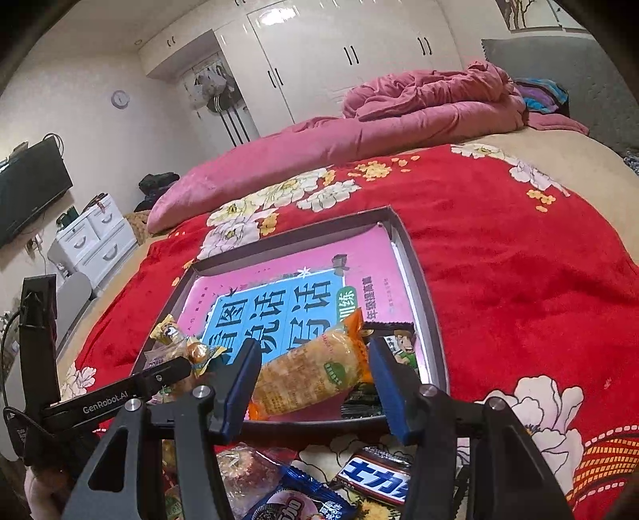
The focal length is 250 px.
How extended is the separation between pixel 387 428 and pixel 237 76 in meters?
2.887

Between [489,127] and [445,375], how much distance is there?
2.723 ft

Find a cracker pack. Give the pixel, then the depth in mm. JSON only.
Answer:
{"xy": [312, 367], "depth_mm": 141}

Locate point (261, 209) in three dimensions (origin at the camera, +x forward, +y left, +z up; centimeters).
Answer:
(48.1, 11.4, 14.6)

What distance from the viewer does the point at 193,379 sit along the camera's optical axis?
19.1 cm

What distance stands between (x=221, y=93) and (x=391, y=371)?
11.594 ft

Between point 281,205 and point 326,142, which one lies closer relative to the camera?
point 281,205

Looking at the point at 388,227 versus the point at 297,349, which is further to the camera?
the point at 388,227

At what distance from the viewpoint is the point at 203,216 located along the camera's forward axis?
58.6 cm

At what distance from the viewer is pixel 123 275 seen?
1.914 feet

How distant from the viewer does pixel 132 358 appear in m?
0.276

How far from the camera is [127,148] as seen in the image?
1.556 meters

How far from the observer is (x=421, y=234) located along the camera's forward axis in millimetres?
250

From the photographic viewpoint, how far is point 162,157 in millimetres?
2042

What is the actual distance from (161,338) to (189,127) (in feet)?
11.218

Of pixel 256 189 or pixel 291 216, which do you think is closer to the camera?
pixel 291 216

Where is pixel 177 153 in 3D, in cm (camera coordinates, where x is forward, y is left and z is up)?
(227.9, 164.4, 150.3)

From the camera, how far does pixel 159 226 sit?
729 mm
